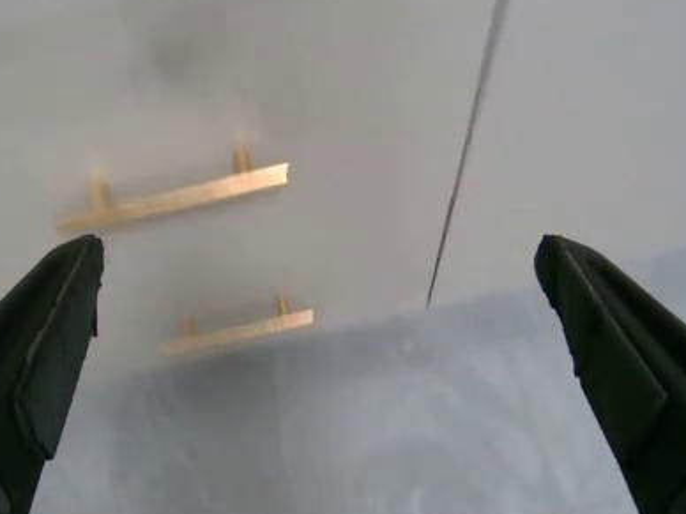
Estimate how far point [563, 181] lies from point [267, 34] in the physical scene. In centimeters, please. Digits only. 34.3
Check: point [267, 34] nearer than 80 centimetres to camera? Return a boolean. true
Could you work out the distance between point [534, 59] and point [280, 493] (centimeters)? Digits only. 56.0
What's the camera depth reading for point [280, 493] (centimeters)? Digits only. 70.2
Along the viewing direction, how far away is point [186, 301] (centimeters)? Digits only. 54.8
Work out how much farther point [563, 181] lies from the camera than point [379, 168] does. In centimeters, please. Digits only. 10.3
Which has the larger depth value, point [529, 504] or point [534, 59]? point [529, 504]
